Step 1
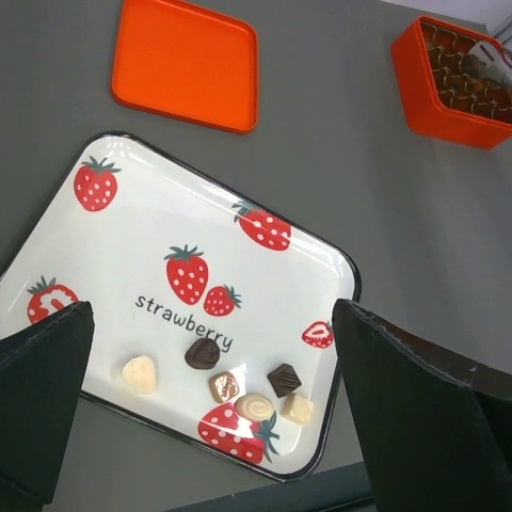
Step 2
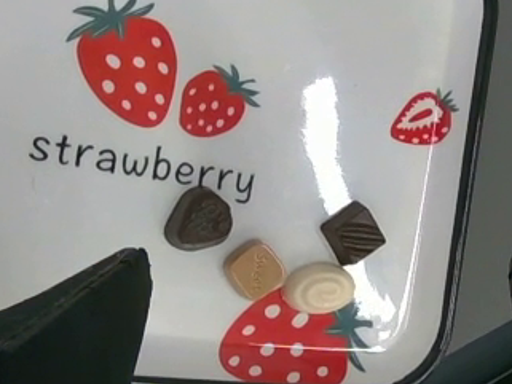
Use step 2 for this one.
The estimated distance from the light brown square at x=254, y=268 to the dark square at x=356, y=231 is 5.9 centimeters.
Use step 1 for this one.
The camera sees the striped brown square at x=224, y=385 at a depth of 40.8 centimeters.
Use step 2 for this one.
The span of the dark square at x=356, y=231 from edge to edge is 2.7 centimeters.
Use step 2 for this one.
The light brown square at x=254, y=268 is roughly 2.6 centimeters across.
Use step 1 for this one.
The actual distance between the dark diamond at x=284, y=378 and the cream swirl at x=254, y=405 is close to 4.3 centimeters.
